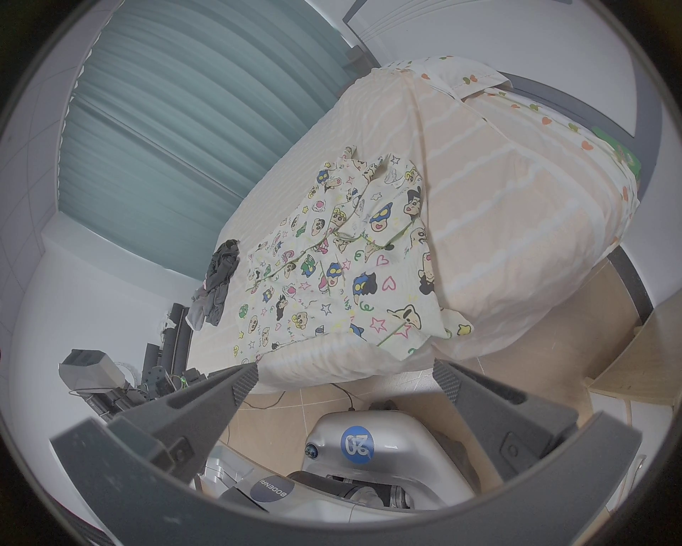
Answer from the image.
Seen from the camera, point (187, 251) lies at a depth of 197.6 centimeters.
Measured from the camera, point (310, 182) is 62.4 centimeters away.
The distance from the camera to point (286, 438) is 75.6 centimeters.
